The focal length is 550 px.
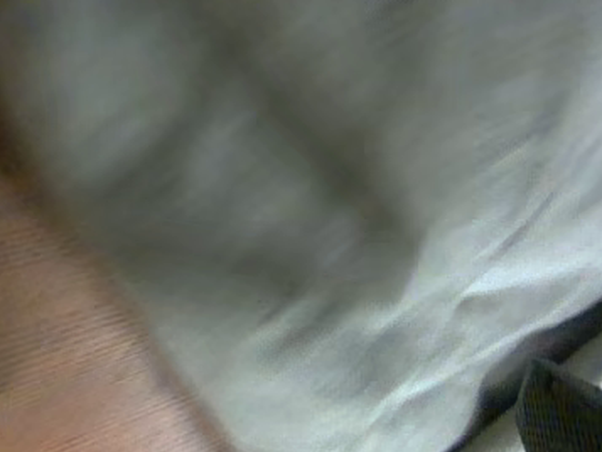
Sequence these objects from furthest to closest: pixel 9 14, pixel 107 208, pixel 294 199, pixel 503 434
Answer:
pixel 503 434, pixel 294 199, pixel 107 208, pixel 9 14

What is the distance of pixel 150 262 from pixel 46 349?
0.026 m

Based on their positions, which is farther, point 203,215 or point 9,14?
point 203,215

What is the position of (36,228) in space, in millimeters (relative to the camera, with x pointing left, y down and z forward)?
(47, 0, 93)

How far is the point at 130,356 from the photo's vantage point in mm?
116

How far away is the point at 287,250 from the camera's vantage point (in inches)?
4.83

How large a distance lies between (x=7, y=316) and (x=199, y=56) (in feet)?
0.191

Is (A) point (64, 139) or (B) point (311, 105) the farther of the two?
(B) point (311, 105)

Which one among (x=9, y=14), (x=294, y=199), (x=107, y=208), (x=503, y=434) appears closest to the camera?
(x=9, y=14)

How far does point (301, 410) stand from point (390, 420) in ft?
0.142

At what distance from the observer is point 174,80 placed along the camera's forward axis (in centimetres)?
9.1

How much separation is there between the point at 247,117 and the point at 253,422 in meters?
0.081

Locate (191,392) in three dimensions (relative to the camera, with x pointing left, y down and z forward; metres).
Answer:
(0.026, 0.039, 0.129)

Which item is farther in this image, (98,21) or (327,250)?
(327,250)

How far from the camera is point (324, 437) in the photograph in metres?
0.161

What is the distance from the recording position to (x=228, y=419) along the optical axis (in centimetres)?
13.9

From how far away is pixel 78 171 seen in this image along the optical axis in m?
0.090

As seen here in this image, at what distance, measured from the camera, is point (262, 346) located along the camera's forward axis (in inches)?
5.12

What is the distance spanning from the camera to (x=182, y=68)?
0.091 m

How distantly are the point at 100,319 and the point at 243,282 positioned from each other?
31 mm

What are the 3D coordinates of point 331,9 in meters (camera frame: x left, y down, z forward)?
(-0.006, -0.042, 0.104)

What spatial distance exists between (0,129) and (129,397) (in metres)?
0.066

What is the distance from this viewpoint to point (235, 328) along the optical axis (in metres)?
0.124
